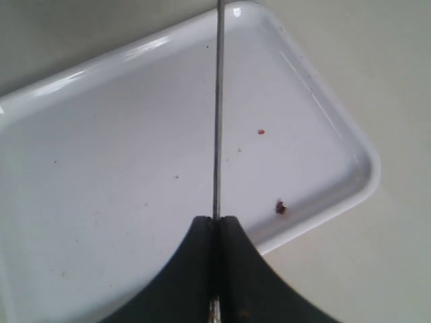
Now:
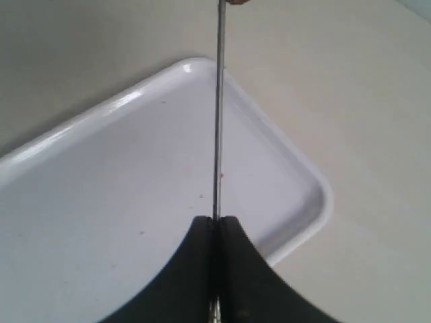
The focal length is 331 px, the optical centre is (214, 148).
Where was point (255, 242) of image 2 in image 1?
[290, 206]
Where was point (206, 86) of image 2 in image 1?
[254, 34]
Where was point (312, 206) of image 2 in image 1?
[357, 176]
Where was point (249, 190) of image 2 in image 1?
[289, 151]
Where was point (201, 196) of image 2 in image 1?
[237, 151]
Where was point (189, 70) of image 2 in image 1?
[239, 14]
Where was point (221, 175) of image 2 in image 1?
[262, 132]
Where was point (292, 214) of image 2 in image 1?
[333, 183]
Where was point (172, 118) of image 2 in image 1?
[214, 65]
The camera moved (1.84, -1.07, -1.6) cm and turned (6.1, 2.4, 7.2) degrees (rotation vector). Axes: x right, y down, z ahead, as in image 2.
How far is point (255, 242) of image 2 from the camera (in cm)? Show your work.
In image 1: (290, 206)
Lens distortion: small
Without the rotation = (290, 206) rotated by (-6.1, -2.4, -7.2) degrees = (286, 233)
Shift in x = 286 − 255 = 31 px
Pixels from centre = 286 − 214 = 72 px
Depth = (focal length × move right − pixels from centre × move ahead) ÷ shift = (331 × 1.84 − 72 × (-1.6)) ÷ 31 = (609.04 − (-115.2)) ÷ 31 = 724.24 ÷ 31 = 23.4 cm
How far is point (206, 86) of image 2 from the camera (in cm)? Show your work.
In image 1: (254, 34)
Lens distortion: small
Without the rotation = (254, 34) rotated by (-6.1, -2.4, -7.2) degrees = (227, 69)
Shift in x = 227 − 206 = 21 px
Pixels from centre = 227 − 214 = 13 px
Depth = (focal length × move right − pixels from centre × move ahead) ÷ shift = (331 × 1.84 − 13 × (-1.6)) ÷ 21 = (609.04 − (-20.8)) ÷ 21 = 629.84 ÷ 21 = 30.0 cm
